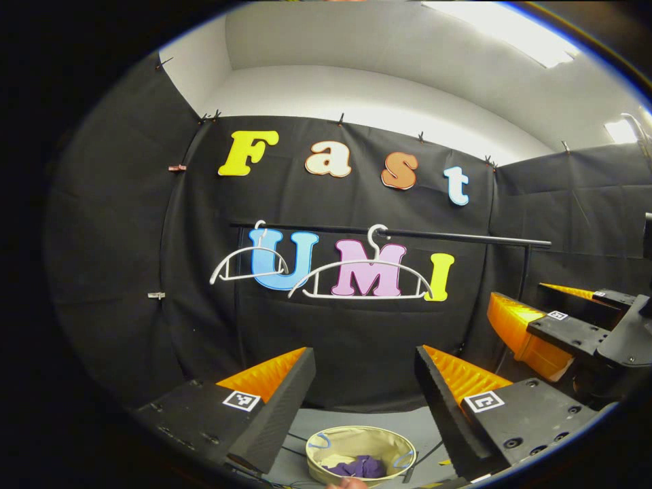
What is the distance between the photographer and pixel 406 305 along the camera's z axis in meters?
1.020

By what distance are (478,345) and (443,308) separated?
1.353ft

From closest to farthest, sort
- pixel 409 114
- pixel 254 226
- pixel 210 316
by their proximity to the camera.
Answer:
1. pixel 254 226
2. pixel 210 316
3. pixel 409 114

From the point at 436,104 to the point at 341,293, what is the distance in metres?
1.811

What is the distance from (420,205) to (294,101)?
1.075m

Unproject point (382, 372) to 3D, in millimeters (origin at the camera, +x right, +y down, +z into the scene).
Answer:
(275, 814, 988)

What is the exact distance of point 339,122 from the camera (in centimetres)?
108.4

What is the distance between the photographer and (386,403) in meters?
0.980

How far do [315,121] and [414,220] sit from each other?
2.801ft

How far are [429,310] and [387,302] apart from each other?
10.19 inches

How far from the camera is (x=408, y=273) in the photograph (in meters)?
1.027

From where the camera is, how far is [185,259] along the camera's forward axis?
3.213 feet

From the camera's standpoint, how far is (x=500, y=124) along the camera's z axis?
128.1 centimetres

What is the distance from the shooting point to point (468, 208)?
1076mm

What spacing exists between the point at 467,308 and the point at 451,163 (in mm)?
1030

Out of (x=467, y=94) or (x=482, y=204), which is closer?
(x=482, y=204)

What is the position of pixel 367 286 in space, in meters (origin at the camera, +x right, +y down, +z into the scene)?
(0.198, 0.234, 1.016)

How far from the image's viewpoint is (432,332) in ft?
3.349

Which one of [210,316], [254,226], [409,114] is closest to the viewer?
[254,226]

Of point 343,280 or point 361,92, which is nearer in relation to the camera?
point 343,280

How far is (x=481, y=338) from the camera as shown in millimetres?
958

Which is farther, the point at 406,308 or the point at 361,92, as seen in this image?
the point at 361,92

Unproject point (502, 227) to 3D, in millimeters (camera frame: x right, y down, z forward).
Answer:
(1032, -125, 975)
